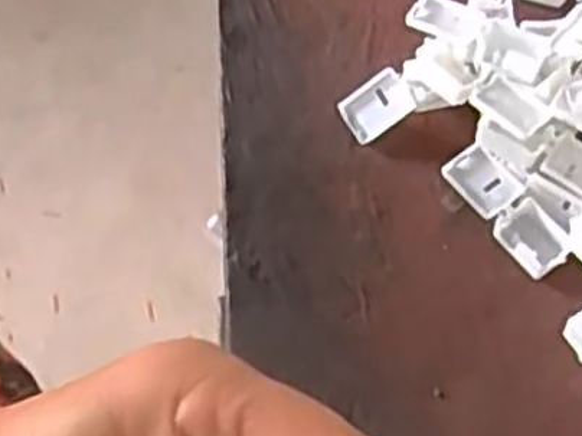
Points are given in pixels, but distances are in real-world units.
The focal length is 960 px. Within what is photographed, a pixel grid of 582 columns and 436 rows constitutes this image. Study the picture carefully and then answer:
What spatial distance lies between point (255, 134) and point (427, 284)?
9.2 centimetres

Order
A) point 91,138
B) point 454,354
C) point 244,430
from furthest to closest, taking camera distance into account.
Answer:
point 91,138 > point 454,354 > point 244,430

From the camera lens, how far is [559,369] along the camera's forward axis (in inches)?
13.62

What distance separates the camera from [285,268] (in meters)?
0.361

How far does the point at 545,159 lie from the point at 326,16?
11.7 centimetres

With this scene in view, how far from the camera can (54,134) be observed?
1.238m

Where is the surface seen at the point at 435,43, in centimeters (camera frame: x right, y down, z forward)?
(5.7, -6.8, 37.4)

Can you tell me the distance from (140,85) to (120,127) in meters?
0.060

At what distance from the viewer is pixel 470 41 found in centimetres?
37.2

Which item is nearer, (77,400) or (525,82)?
(77,400)

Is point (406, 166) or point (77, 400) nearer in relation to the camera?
point (77, 400)

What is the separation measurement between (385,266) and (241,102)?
0.090 meters

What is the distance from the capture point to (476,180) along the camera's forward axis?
36.6cm

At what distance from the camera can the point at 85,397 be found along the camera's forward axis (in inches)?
8.26

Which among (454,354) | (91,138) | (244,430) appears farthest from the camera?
(91,138)

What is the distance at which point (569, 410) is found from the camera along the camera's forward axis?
13.40 inches

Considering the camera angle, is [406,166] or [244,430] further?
[406,166]

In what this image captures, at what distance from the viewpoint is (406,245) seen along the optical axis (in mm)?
364

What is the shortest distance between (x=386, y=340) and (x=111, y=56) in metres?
0.976

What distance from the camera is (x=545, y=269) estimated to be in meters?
0.355

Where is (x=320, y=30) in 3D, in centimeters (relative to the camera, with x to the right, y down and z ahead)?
(1.3, -8.0, 40.6)

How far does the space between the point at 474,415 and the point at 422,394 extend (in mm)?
19

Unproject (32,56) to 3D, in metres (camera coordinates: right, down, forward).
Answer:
(-0.333, -0.209, 1.256)
